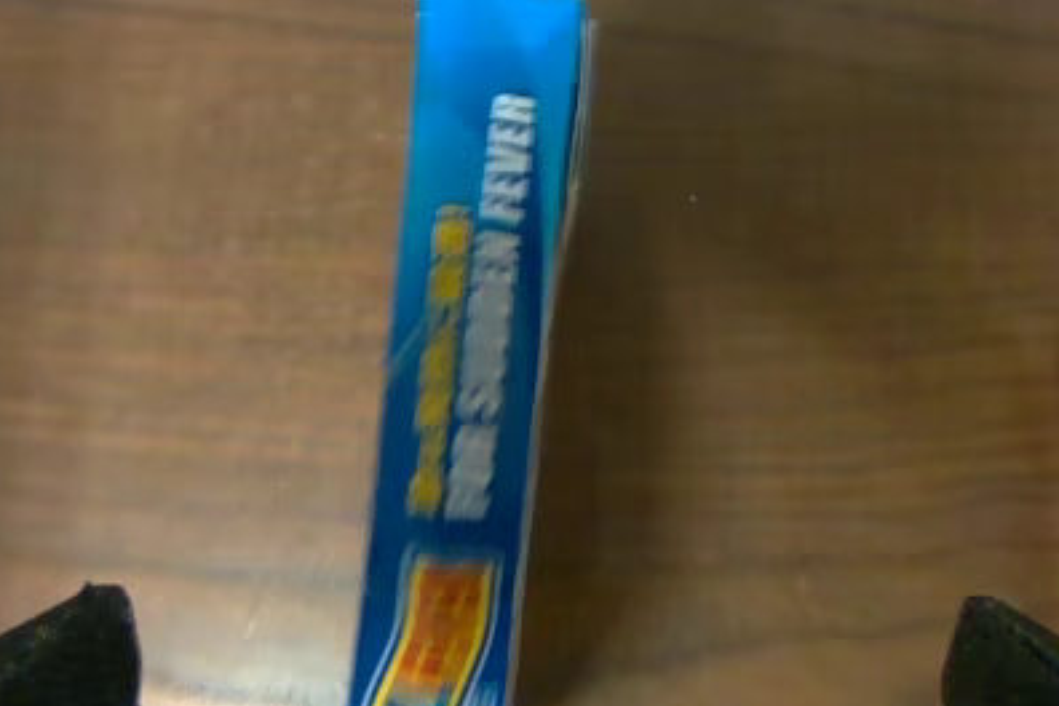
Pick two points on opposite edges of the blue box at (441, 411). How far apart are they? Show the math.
Physical size ≈ 2.1 cm
Edge pixels: (384, 406), (535, 421)
Size in pixels = √((535 - 384)² + (421 - 406)²) = 152 px
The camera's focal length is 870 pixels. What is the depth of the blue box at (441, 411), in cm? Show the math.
Depth = focal length × physical size / size in pixels = 870 × 2.1 / 152 = 12.0 cm
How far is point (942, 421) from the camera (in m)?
0.219
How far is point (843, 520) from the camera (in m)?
0.218
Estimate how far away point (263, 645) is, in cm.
22.2
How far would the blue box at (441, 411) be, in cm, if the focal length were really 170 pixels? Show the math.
Depth = focal length × physical size / size in pixels = 170 × 2.1 / 152 = 2.3 cm
